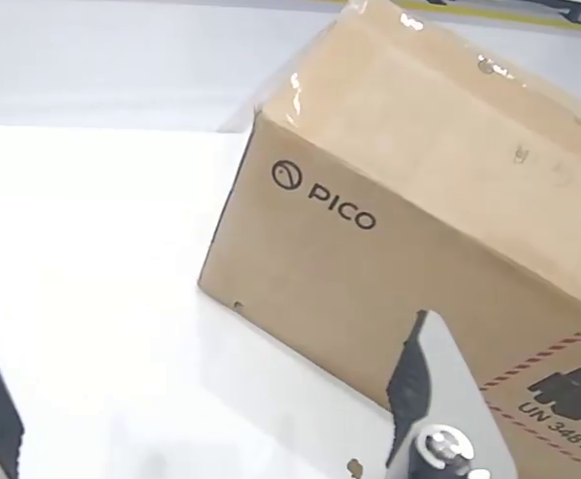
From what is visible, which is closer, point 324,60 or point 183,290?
point 324,60

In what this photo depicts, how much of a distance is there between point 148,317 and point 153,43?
170.1 cm

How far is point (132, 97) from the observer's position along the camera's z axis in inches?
59.77

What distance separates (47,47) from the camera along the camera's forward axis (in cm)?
154.3

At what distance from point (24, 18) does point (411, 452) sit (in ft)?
6.574

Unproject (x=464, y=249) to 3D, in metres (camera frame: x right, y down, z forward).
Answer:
(0.083, 0.006, 0.250)

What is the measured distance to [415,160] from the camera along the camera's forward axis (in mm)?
262

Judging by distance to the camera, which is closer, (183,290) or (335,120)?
(335,120)

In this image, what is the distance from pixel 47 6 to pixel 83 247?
5.882 feet

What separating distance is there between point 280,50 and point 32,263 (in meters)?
1.892

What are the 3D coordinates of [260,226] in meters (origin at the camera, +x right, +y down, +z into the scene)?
(-0.018, -0.008, 0.292)

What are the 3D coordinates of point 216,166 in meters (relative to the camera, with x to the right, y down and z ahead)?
(-0.072, -0.073, 0.465)

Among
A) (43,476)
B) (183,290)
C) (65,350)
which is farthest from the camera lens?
(183,290)

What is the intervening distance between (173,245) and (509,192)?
238 mm

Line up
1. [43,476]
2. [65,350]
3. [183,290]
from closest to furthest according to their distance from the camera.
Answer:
[43,476], [65,350], [183,290]

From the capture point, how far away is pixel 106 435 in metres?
0.267

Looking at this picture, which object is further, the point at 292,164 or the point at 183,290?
the point at 183,290

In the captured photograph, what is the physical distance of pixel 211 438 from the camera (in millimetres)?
292

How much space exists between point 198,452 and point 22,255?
0.655 feet

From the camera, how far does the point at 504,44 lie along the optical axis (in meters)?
2.886

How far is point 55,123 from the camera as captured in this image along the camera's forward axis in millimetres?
1310

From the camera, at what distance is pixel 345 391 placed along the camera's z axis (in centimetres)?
35.1

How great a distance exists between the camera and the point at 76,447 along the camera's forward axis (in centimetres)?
25.6
